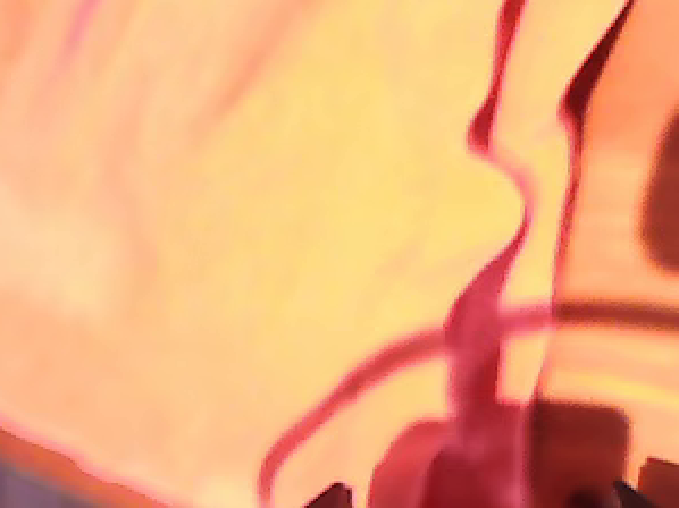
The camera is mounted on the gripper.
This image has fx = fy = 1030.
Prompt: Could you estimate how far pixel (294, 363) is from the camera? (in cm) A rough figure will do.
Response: The camera is 18 cm from pixel (294, 363).

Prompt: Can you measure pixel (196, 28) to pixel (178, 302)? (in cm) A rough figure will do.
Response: 5 cm or so.

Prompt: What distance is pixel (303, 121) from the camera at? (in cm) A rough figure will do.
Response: I'd estimate 18 cm.

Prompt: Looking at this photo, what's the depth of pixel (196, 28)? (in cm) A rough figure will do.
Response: Roughly 19 cm.

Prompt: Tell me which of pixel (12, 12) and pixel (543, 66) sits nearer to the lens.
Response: Pixel (543, 66).

